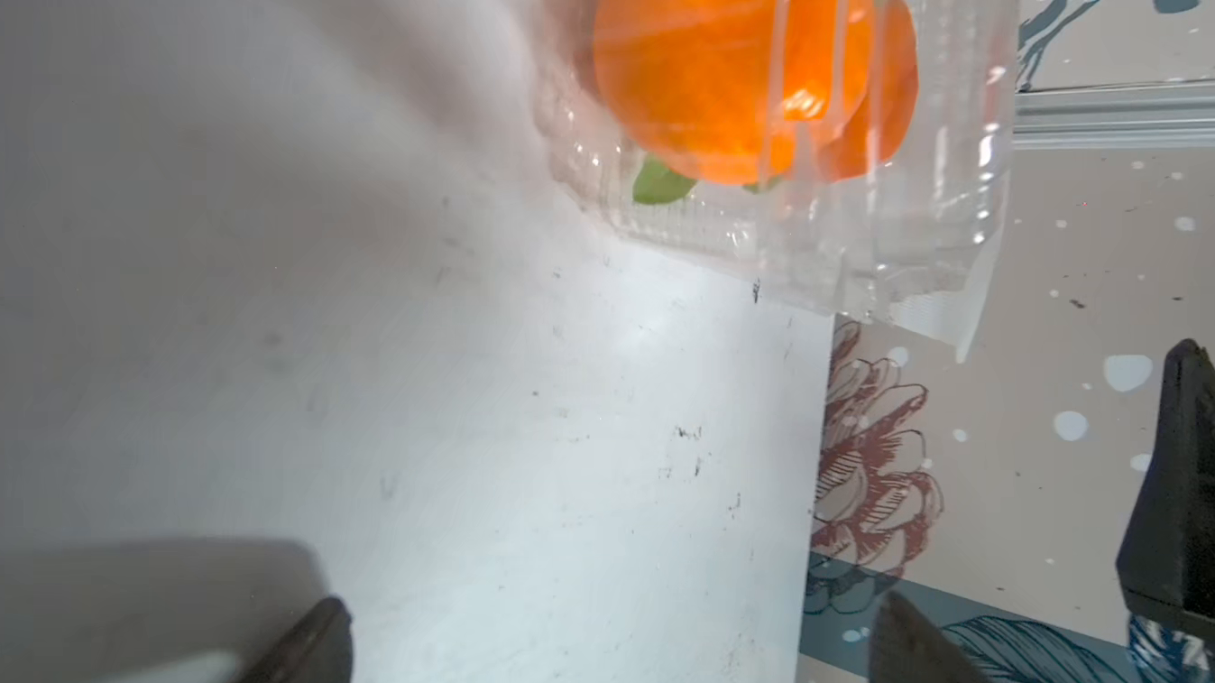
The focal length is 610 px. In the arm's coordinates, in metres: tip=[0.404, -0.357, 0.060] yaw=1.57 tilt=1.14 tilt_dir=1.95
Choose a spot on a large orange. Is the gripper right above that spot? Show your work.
Large orange: pixel (685, 60)
Going straight down, the gripper lands at: (408, 553)
Error right in the image ≈ 0.044 m
Error up in the image ≈ 0.087 m
Image right, in the arm's axes = (cos(yaw), sin(yaw)) = (cos(1.57), sin(1.57)) = (0.001, 1.000)
Image up, in the arm's axes = (-sin(yaw), cos(yaw)) = (-1.000, 0.001)
Move = error right × image right + error up × image up = 0.044 × (0.001, 1.000) + 0.087 × (-1.000, 0.001) = (-0.087, 0.044) m
Goal = tip + move = (0.404, -0.357) + (-0.087, 0.044) = (0.317, -0.313) m
Distance to move = √((-0.087)² + 0.044²) = 0.097 m
Lined up (within 0.02 m)? 0.097 ≥ 0.02, so no
